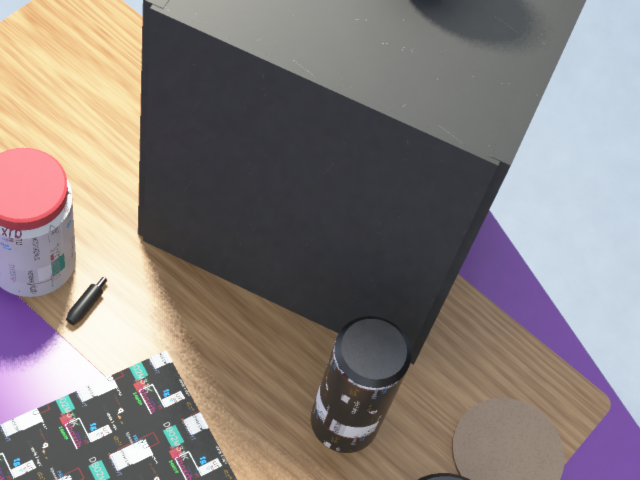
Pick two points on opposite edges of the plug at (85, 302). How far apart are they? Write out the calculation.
Actual size: about 4.7 cm
Edge pixels: (69, 323), (105, 278)
Apparent size = sqrt((105 - 69)^2 + (323 - 278)^2) = 58 px
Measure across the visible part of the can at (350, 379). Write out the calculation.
Actual size: about 5.0 cm
Edge pixels: (326, 368), (392, 400)
Apparent size = sqrt((392 - 326)^2 + (400 - 368)^2) = 73 px
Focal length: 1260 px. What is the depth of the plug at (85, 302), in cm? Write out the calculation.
Distance = focal length * actual size / apparent size = 1260 * 4.7 / 58 = 102.1 cm
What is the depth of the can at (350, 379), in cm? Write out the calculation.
Distance = focal length * actual size / apparent size = 1260 * 5.0 / 73 = 86.3 cm
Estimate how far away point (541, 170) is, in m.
2.09
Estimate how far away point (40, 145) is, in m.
1.05
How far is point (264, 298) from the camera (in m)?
1.01
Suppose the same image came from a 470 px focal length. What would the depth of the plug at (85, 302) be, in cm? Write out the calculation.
Distance = focal length * actual size / apparent size = 470 * 4.7 / 58 = 38.1 cm
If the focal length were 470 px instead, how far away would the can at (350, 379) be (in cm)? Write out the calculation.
Distance = focal length * actual size / apparent size = 470 * 5.0 / 73 = 32.2 cm
